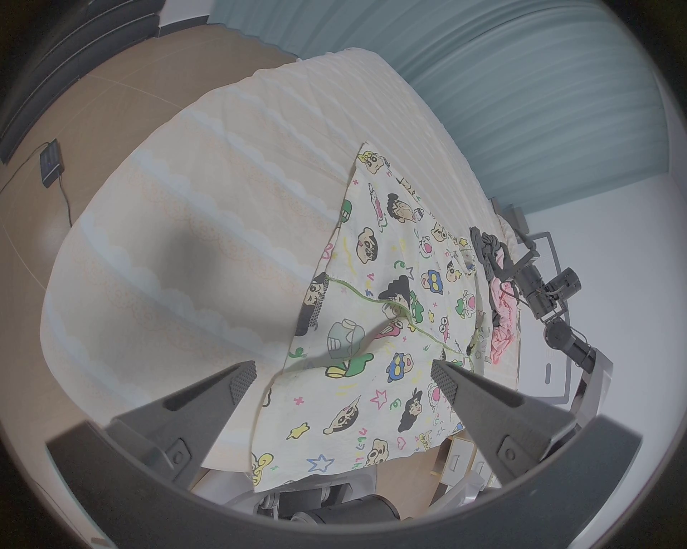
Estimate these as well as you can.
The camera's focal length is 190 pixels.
Q1. The point at x=349, y=245 to the point at x=509, y=263, how far? (Unit: cm) Number only.
A1. 86.5

Q2. Can you tell how far the point at x=338, y=104 is from the camera? (Unit: cm) Number only.
A2. 26.6

Q3. What's the distance between the point at x=224, y=240 and the point at x=331, y=355? (Unit: cm) Number only.
A3. 13.9

